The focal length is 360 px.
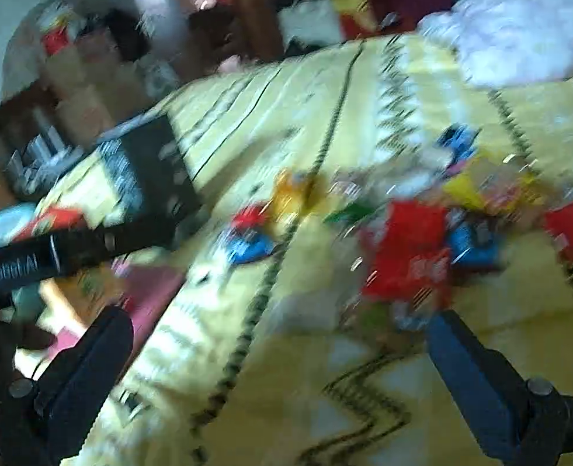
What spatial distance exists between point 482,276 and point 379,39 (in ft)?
3.659

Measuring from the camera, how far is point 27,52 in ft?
4.959

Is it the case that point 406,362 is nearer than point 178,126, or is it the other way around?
point 406,362

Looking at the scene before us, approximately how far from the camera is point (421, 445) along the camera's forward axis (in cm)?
19.8

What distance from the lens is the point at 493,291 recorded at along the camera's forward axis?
11.13 inches

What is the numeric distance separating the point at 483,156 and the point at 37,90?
2.185 metres

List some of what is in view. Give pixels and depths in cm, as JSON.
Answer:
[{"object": "black box", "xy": [148, 177], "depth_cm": 45.8}]

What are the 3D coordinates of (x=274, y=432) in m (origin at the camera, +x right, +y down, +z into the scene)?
(-0.009, 0.152, 0.244)

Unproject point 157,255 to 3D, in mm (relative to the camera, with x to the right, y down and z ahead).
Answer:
(-187, 35, 500)

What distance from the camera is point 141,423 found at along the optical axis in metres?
0.276

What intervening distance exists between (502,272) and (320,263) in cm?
19.7

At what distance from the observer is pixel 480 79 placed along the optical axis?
23.79 inches

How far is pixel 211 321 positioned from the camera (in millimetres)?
374

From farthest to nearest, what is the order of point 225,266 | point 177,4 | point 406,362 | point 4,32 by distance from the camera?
point 177,4 → point 4,32 → point 225,266 → point 406,362

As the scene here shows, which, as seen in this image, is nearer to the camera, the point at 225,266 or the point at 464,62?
the point at 225,266

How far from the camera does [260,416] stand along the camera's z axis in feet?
0.857

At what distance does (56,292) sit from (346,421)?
0.298 metres

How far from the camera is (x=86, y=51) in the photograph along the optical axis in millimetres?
1578
